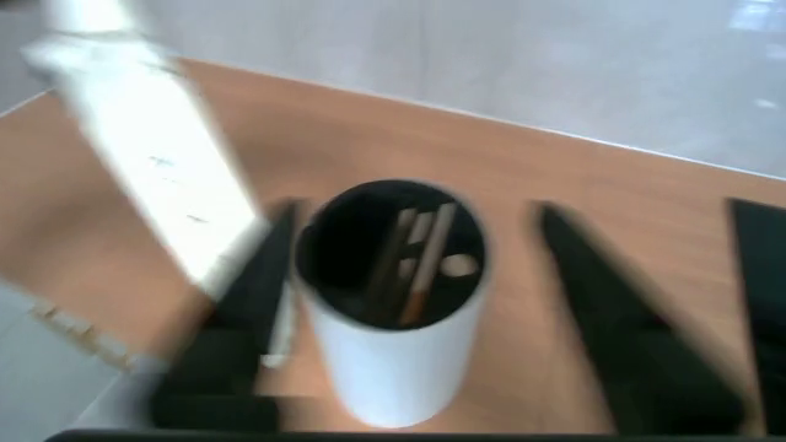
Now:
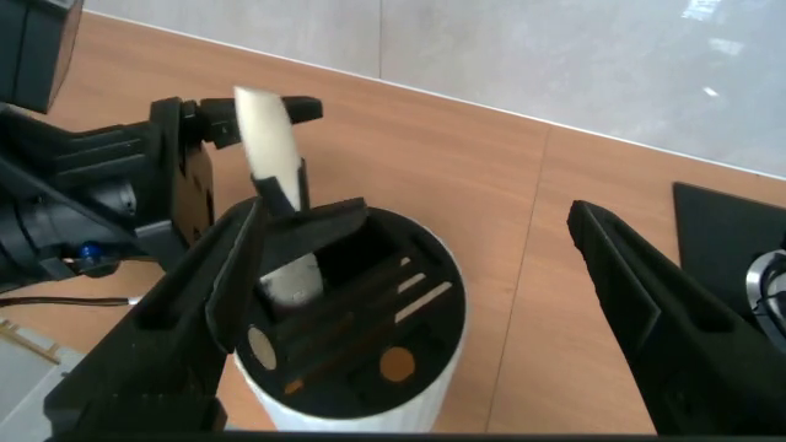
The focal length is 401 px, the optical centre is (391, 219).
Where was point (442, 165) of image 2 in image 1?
[484, 183]
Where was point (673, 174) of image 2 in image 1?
[725, 190]
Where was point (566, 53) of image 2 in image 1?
[608, 71]
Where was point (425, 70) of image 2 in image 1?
[465, 91]
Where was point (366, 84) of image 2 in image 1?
[407, 106]
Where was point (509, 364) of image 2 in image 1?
[556, 383]
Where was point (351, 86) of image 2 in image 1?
[393, 109]
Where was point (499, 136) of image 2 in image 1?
[540, 154]
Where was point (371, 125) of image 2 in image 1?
[413, 146]
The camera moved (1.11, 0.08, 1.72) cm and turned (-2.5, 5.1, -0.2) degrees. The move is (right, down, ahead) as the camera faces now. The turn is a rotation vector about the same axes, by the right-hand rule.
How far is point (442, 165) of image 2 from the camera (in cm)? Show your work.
Match in image 1: (484, 183)
Lens distortion: small
With the camera's turn undone = (484, 183) rotated by (2.5, -5.1, 0.2) degrees = (448, 166)
Parallax in x = 448 - 442 = 6 px, too small to triangulate
Estimated depth: about 64.0 cm
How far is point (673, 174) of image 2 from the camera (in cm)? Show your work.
Match in image 1: (725, 190)
Lens distortion: small
With the camera's turn undone = (725, 190) rotated by (2.5, -5.1, 0.2) degrees = (670, 176)
Parallax in x = 670 - 673 = -3 px, too small to triangulate
Estimated depth: about 60.0 cm
